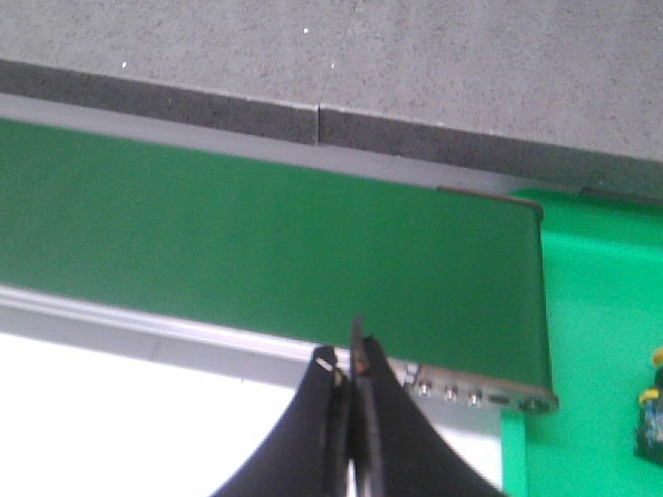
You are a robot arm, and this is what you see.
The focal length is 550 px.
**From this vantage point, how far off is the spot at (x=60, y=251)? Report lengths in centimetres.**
36.1 centimetres

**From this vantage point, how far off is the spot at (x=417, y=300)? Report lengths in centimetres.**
35.0 centimetres

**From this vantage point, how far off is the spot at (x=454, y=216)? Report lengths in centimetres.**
39.5 centimetres

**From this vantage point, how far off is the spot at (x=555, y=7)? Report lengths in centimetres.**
55.9 centimetres

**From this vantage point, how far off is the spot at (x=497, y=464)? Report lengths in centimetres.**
35.5 centimetres

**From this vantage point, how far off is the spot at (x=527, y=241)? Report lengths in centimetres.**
38.4 centimetres

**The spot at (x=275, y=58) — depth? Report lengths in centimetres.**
47.5 centimetres

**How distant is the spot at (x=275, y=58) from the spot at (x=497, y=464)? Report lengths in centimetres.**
36.0 centimetres

